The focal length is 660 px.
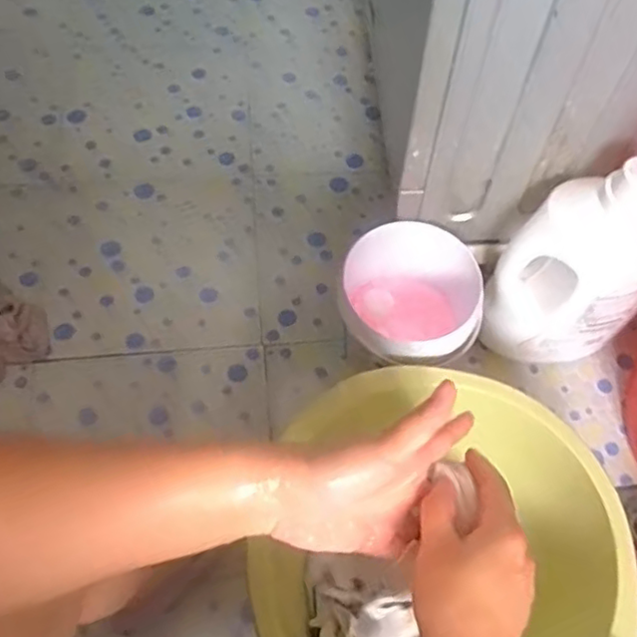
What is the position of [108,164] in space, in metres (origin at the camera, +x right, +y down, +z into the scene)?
(-0.328, -0.242, 1.093)

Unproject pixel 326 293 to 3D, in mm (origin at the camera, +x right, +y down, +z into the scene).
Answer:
(14, -36, 985)

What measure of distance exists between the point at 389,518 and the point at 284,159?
816 mm

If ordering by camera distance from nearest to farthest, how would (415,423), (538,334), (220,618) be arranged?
(415,423)
(220,618)
(538,334)

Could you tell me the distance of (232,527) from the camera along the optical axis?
35.4 cm

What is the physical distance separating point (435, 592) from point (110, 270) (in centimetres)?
77.3

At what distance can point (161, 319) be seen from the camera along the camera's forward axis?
0.95 meters

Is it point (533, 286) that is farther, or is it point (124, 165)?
point (124, 165)

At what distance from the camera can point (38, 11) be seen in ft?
4.37

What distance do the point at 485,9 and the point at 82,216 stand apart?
27.46 inches

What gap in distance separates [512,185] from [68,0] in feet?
3.20

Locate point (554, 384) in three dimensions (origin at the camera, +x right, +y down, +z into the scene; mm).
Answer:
(339, 94, 916)

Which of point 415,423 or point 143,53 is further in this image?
point 143,53

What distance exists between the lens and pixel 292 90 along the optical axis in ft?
3.91

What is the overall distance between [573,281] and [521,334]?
118 millimetres

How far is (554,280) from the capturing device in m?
0.79

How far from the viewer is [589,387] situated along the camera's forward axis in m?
0.92

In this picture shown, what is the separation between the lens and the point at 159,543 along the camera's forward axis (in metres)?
0.34

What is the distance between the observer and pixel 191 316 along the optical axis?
3.127 feet

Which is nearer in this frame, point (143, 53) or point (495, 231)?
point (495, 231)

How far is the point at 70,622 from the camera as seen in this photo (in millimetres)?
441

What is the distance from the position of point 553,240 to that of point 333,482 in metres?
0.52

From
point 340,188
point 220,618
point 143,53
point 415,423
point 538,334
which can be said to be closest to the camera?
point 415,423
